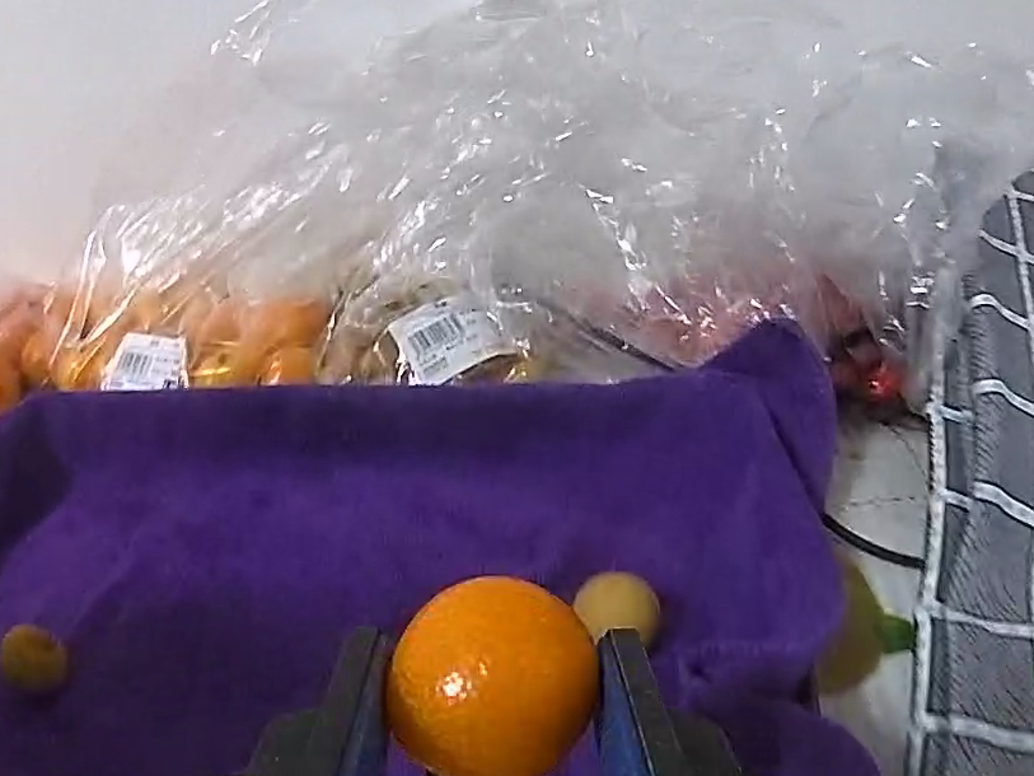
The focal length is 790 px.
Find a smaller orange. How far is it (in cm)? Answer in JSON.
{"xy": [494, 683], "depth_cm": 10.7}
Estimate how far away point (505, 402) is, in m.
0.304
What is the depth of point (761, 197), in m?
0.284
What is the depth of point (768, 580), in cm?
22.4
